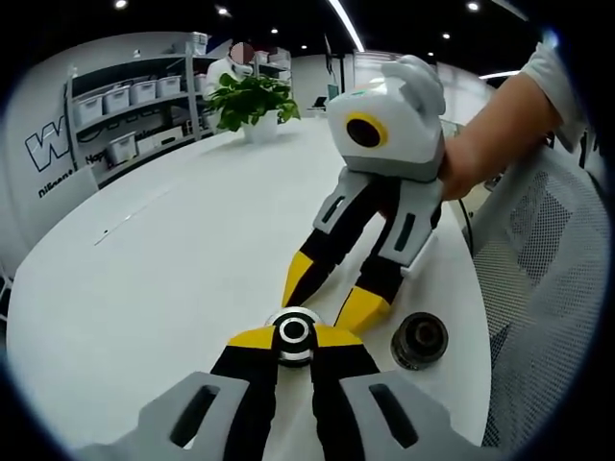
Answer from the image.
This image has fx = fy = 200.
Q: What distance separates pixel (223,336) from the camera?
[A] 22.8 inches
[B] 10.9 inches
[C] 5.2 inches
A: C
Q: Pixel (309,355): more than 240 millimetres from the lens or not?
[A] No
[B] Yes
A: A
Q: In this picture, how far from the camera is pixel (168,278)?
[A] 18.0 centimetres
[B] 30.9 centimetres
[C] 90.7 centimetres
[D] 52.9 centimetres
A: A
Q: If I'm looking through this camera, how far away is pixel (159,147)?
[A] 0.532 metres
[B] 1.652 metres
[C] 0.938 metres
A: B
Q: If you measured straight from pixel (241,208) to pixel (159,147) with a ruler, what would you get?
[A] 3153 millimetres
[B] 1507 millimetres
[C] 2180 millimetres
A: C
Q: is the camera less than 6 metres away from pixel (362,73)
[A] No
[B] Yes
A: B
